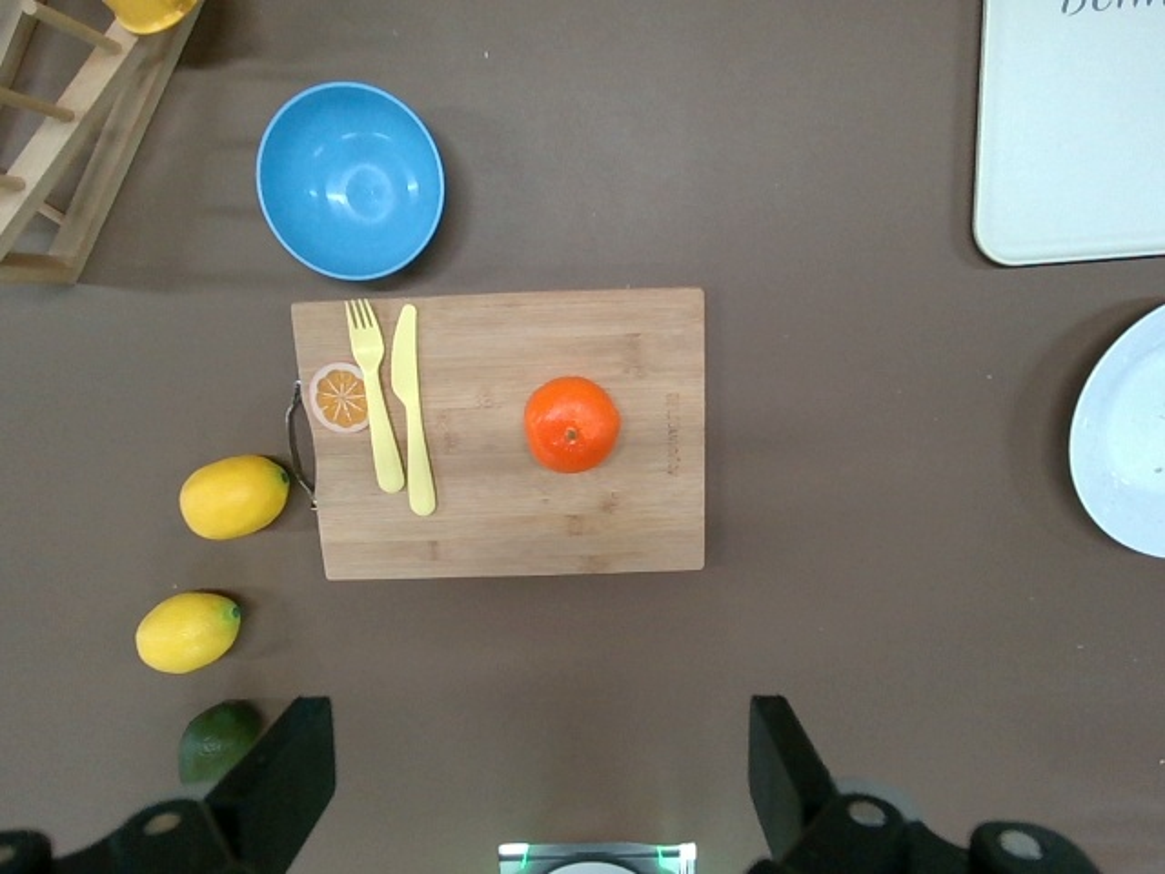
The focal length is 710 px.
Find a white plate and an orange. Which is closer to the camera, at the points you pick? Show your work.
White plate: pixel (1118, 423), depth ≈ 58.6 cm
Orange: pixel (572, 417), depth ≈ 52.3 cm
Depths: 52.3 < 58.6
Answer: orange
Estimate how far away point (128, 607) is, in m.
0.64
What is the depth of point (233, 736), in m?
0.62
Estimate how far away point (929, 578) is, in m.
0.62
